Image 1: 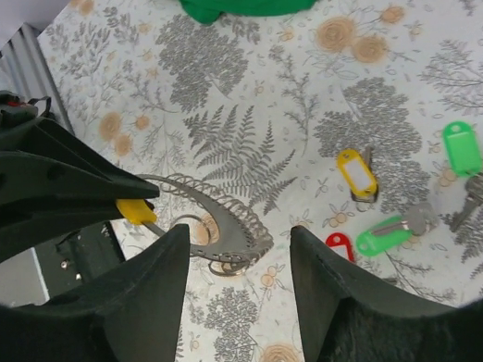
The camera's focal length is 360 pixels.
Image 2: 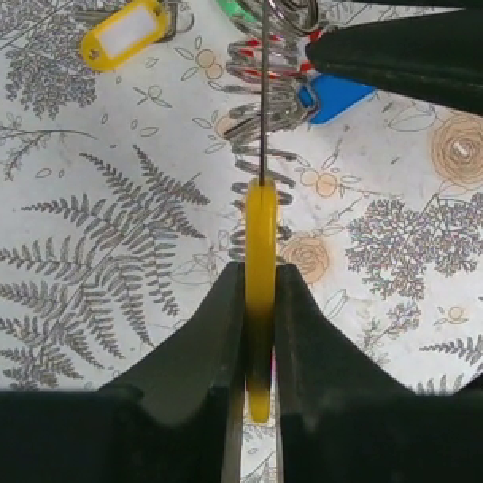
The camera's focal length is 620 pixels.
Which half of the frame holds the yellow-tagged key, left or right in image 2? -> left
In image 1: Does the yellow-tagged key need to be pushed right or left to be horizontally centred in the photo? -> left
